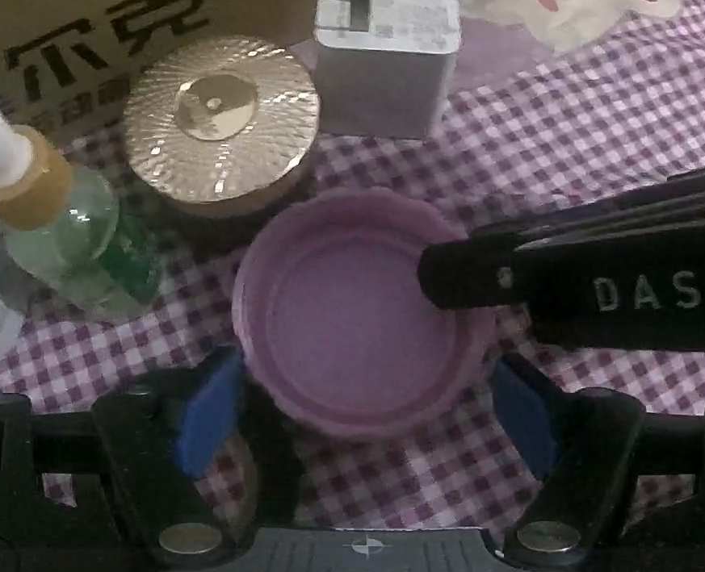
Operator: Farther one, point column 302, row 257 or the dropper bottle?
Robot: Point column 302, row 257 is the more distant one.
Operator: Would the gold-lidded jar be more than 27 cm from the camera in this shot? True or false?
Robot: False.
Operator: Do you think point column 270, row 32 or point column 40, row 10 is closer to the camera?
Robot: Closer: point column 40, row 10
Operator: Could you estimate how far point column 570, row 118 is from the camera, in centimetres?
Robot: Approximately 20.8 cm.
Operator: Find a white charger. Give the pixel, then the depth in centimetres.
Robot: column 389, row 61, 16.5 cm
